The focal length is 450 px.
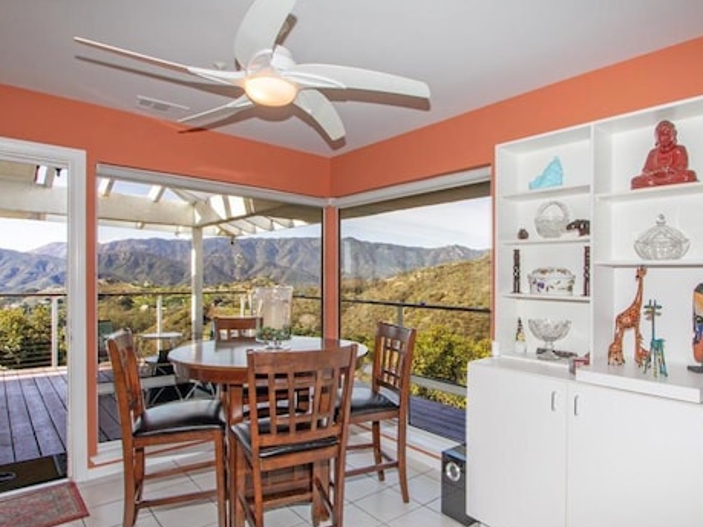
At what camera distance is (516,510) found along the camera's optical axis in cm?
220

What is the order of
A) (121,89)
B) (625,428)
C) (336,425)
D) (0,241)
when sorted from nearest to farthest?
1. (625,428)
2. (336,425)
3. (121,89)
4. (0,241)

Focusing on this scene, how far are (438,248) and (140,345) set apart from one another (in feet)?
10.3

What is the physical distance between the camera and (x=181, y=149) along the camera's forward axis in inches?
147

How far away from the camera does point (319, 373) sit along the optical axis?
6.92 feet

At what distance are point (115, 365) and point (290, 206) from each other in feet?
8.86

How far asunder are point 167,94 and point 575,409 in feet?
10.1

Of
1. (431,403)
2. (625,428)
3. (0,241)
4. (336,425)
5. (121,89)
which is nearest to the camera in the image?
(625,428)

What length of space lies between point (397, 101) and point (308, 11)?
112 centimetres

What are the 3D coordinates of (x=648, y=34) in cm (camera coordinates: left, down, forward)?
(-145, -111, 211)

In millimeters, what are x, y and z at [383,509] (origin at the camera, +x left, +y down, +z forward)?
(-208, 1546, 2755)

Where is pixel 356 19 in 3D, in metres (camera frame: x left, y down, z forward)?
(-0.03, -1.12, 2.16)

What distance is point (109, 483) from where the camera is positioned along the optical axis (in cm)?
325

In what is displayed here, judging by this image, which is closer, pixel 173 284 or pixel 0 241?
pixel 173 284

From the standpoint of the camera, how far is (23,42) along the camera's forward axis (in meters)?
2.60

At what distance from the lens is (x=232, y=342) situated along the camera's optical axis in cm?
328

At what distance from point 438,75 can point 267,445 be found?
7.27ft

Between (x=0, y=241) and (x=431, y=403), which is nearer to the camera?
(x=431, y=403)

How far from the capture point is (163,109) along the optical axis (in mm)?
3415

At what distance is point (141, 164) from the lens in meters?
3.56

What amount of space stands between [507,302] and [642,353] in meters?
0.80

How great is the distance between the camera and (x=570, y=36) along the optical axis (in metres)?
2.17

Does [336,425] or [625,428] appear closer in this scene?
[625,428]
